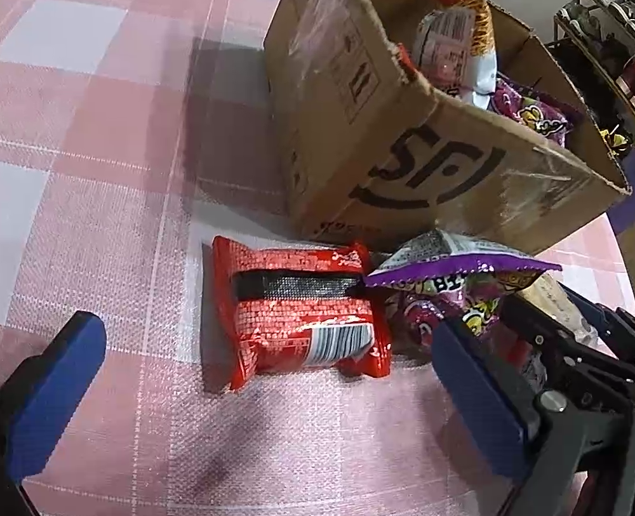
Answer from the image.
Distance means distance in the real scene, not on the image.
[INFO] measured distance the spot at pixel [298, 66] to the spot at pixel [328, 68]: 4 cm
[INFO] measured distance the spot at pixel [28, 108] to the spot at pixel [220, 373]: 20 cm
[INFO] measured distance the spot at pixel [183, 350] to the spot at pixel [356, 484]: 11 cm
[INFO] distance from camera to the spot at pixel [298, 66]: 21 cm
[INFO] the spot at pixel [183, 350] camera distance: 17 cm
